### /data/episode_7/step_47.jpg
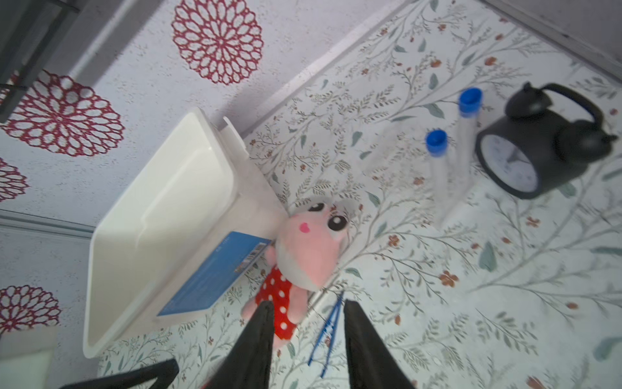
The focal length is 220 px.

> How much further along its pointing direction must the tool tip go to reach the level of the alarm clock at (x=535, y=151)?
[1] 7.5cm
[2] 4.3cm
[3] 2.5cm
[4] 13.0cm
4
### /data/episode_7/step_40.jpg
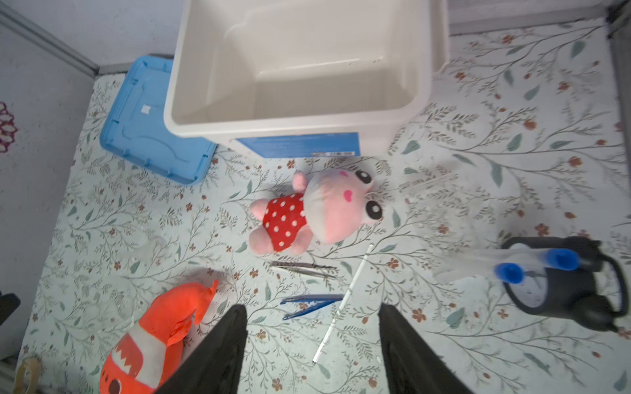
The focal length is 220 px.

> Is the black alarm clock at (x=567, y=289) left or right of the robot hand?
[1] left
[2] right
2
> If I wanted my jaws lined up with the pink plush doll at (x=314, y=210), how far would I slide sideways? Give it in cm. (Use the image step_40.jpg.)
Right: 0.5cm.
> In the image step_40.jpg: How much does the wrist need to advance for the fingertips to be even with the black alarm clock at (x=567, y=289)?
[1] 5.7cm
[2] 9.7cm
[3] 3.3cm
2
